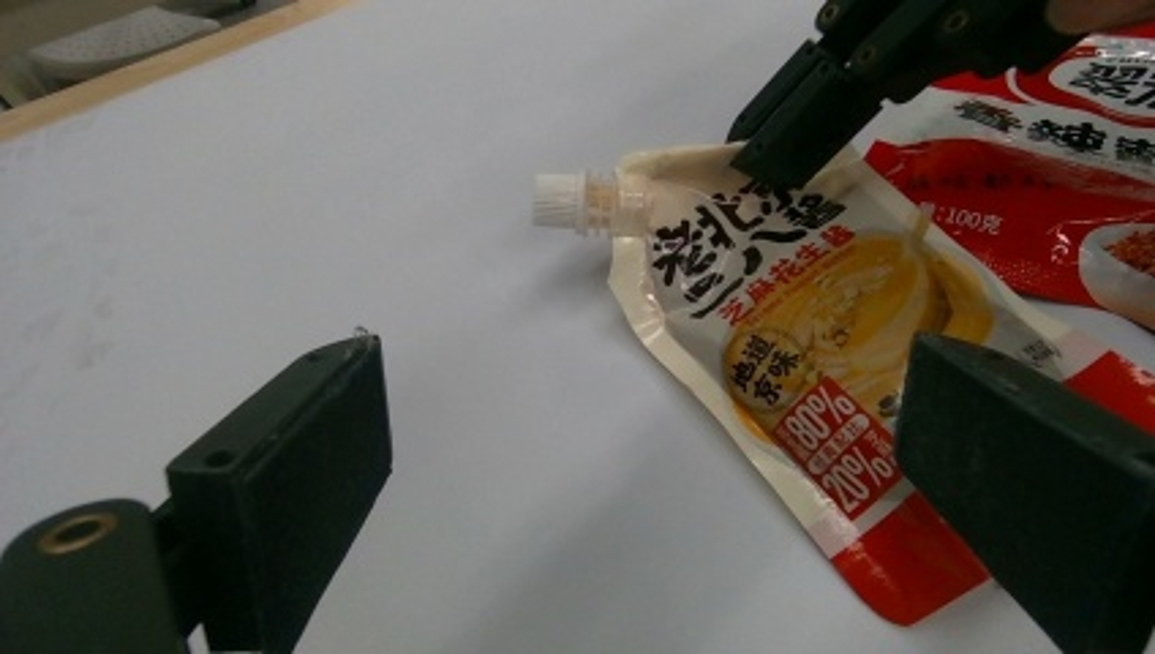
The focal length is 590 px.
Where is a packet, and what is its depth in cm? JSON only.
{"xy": [780, 287], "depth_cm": 18.1}
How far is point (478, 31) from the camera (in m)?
0.333
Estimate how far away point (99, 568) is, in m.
0.055
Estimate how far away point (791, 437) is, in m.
0.158
